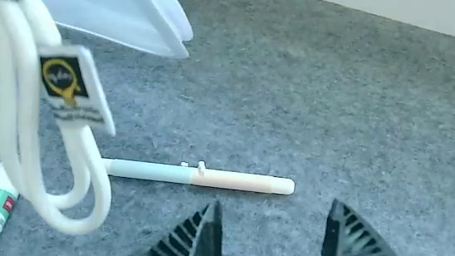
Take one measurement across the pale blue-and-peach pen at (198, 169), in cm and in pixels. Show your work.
True size ≈ 1.6 cm
Edge pixels: (197, 185), (200, 161)
Size in pixels = sqrt((200 - 197)^2 + (185 - 161)^2) = 24 px
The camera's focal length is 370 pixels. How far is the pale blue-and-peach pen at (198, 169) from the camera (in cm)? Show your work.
Depth = focal length * true size / size in pixels = 370 * 1.6 / 24 = 24.7 cm
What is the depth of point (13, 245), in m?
0.228
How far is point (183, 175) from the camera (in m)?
0.260
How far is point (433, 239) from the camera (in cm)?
25.1
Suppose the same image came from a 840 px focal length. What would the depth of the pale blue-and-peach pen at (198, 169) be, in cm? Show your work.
Depth = focal length * true size / size in pixels = 840 * 1.6 / 24 = 56.0 cm
